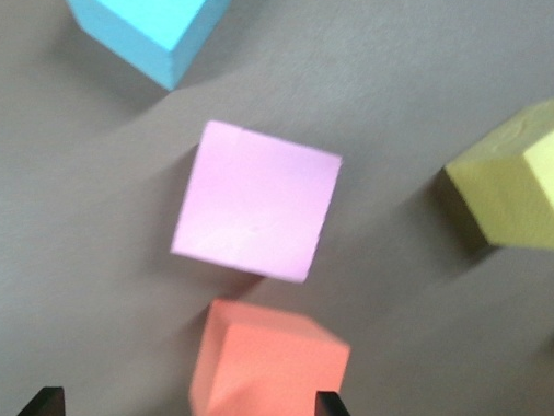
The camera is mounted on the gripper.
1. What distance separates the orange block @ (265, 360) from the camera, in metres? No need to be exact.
Close to 0.20 metres.
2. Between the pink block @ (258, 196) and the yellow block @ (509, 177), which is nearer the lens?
The pink block is closer.
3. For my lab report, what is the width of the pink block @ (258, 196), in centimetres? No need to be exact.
It measures about 6 centimetres.
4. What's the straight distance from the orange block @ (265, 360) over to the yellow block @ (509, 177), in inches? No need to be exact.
~6 inches
